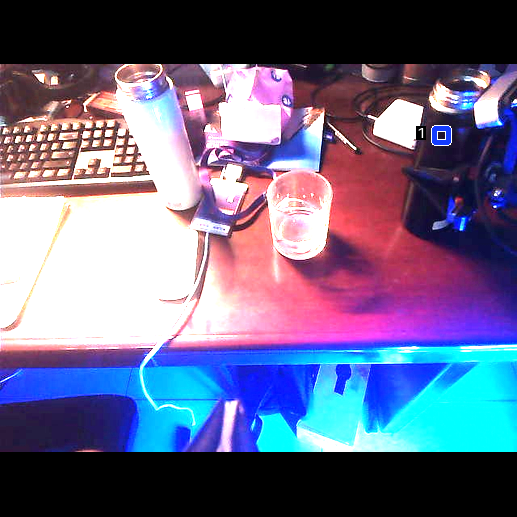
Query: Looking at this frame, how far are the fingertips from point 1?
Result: Approx. 37.8 cm.
